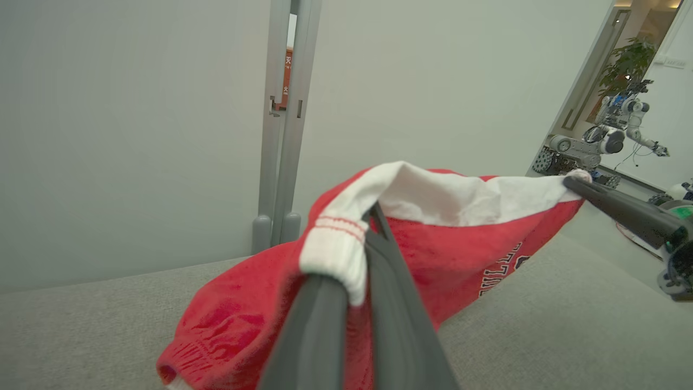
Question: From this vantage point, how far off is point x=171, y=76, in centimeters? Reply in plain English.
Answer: I'd estimate 40.0 cm.

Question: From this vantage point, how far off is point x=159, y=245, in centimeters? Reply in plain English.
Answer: I'd estimate 52.0 cm.

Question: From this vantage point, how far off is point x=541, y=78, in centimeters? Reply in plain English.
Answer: I'd estimate 80.7 cm.

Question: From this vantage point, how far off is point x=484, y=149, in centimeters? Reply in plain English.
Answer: I'd estimate 84.8 cm.

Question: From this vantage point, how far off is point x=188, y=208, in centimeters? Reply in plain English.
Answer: I'd estimate 51.2 cm.

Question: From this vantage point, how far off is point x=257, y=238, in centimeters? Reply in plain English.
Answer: I'd estimate 61.8 cm.

